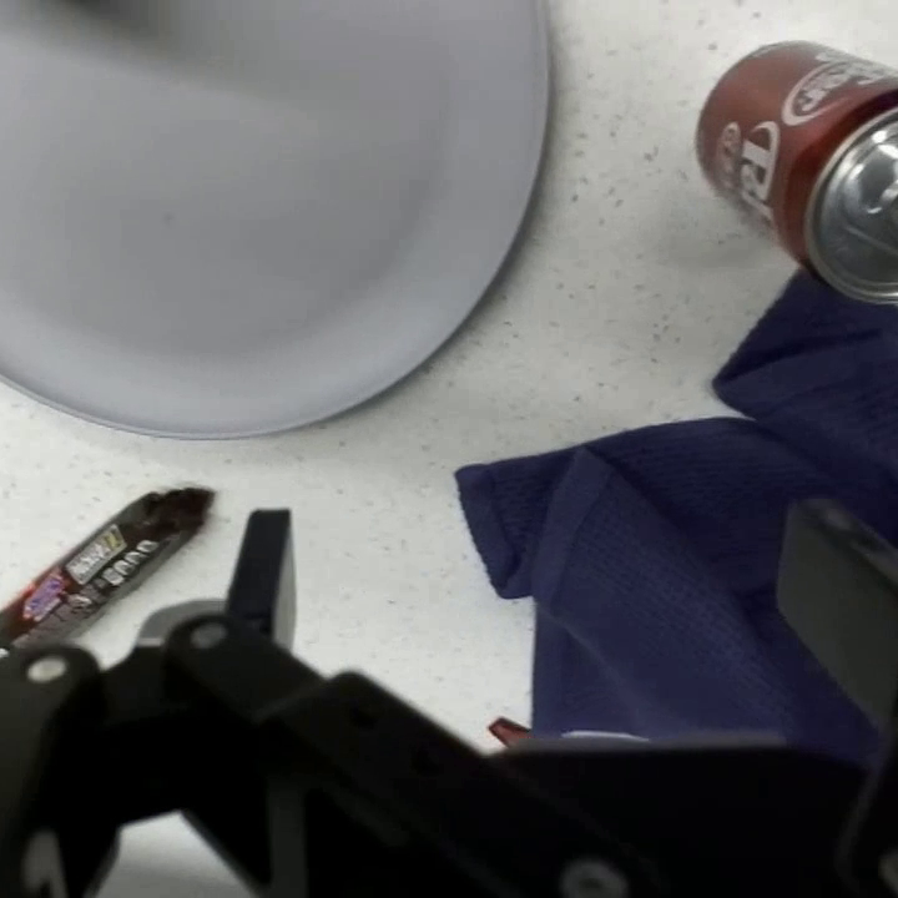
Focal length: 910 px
[INFO] the cloth at (x=671, y=586) / the brown-wrapped bar at (x=104, y=566) distance: 0.24 meters.
[INFO] breadth of the brown-wrapped bar: 0.03 meters.
